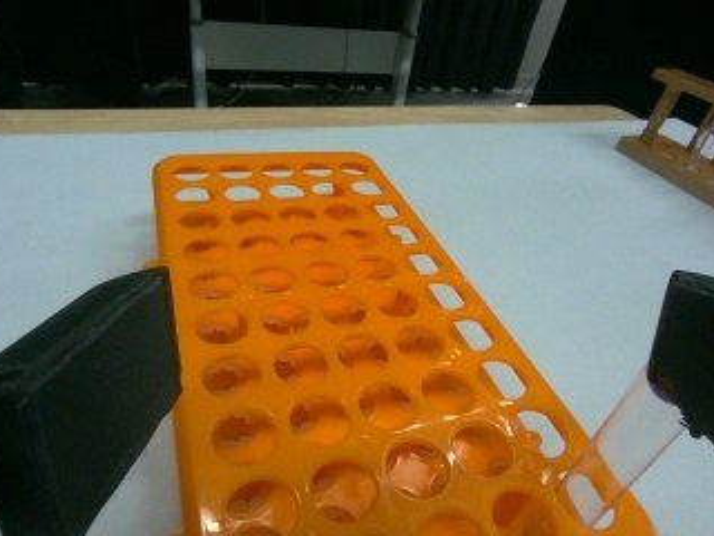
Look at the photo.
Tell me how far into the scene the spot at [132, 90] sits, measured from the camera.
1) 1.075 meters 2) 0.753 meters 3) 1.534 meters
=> 3)
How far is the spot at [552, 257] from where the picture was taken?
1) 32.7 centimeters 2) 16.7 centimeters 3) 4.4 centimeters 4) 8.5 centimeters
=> 1)
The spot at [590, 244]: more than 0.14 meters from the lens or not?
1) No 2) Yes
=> 2)
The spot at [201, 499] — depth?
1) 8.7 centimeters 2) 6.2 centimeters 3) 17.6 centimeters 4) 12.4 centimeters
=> 4)
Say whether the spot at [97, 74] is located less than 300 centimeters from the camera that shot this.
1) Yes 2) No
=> 1)
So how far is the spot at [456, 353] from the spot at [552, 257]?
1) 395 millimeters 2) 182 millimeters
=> 2)
